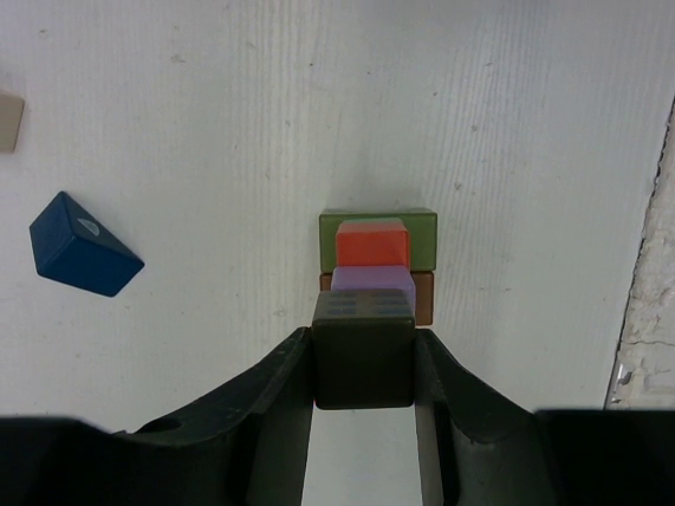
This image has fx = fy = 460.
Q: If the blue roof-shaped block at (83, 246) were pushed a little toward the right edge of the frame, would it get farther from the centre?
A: no
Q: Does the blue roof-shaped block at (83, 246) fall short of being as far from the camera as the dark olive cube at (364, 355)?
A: no
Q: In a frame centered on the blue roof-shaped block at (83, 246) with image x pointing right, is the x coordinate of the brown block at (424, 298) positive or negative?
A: positive
